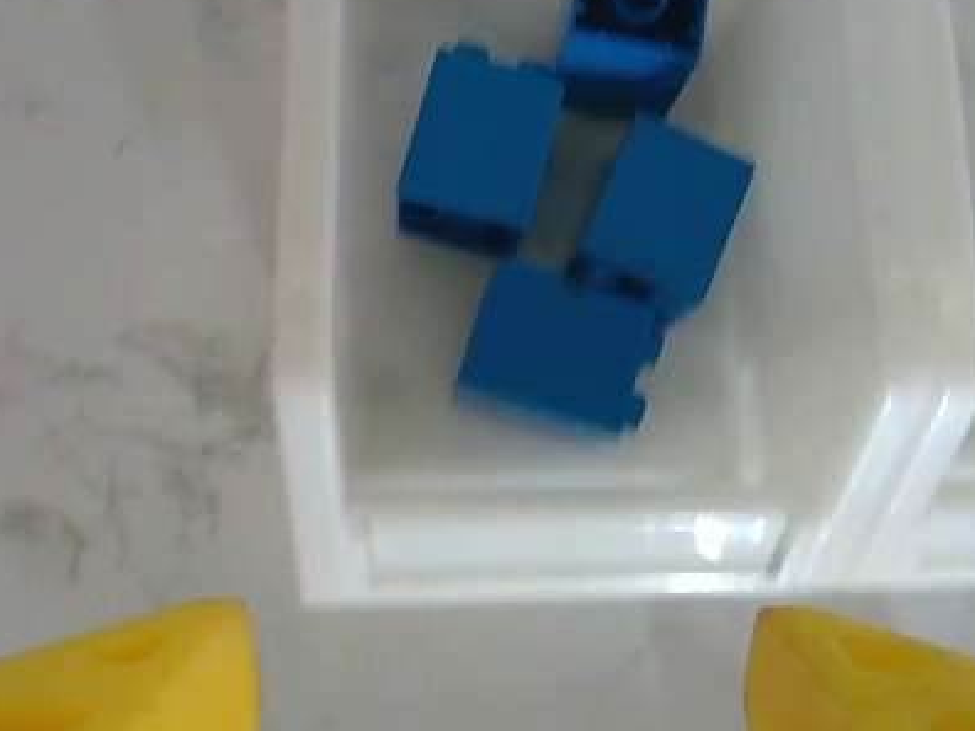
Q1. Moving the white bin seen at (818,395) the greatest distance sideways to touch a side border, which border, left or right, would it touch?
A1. Left

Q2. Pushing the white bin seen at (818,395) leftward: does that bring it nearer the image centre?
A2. Yes

